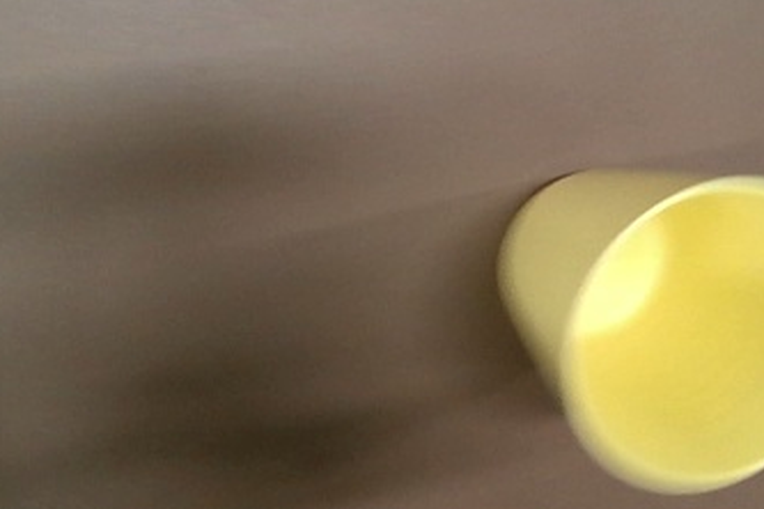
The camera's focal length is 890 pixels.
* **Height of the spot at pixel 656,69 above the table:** 0 inches.
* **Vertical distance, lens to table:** 10 inches.
